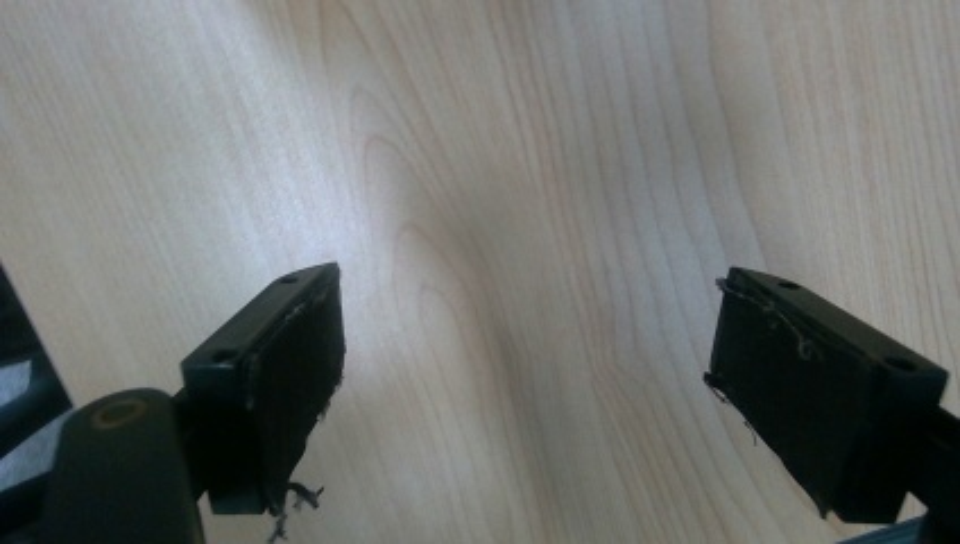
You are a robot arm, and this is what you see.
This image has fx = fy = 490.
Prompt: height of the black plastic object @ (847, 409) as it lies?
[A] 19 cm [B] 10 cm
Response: B

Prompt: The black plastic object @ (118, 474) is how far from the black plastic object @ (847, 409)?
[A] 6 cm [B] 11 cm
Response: B

